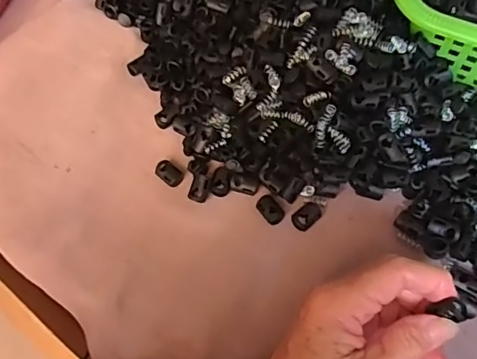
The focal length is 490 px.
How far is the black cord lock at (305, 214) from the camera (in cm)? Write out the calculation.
Opposite edges: (294, 227), (320, 205)
Physical size: about 2.3 cm
Size in the image = sqrt((320 - 294)^2 + (227 - 205)^2) = 34 px
Distance = focal length * physical size / size in the image = 490 * 2.3 / 34 = 33.1 cm
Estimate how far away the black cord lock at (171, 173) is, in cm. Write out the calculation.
Opposite edges: (158, 163), (181, 182)
Physical size: about 2.2 cm
Size in the image = sqrt((181 - 158)^2 + (182 - 163)^2) = 30 px
Distance = focal length * physical size / size in the image = 490 * 2.2 / 30 = 35.9 cm
